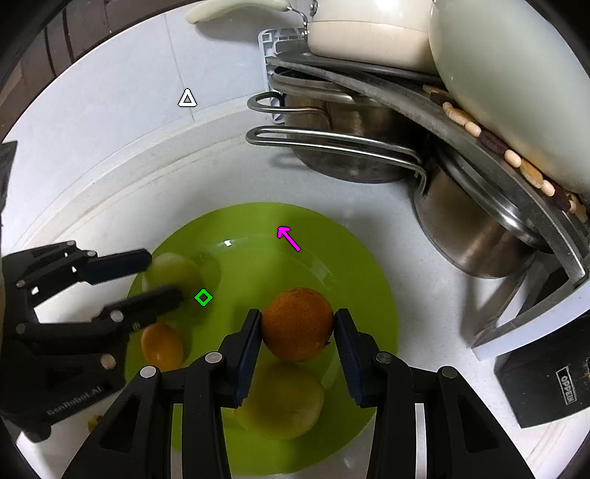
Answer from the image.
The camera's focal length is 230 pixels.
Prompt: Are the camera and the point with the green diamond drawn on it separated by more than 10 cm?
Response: Yes.

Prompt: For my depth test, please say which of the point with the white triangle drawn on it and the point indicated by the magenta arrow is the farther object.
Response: The point with the white triangle drawn on it.

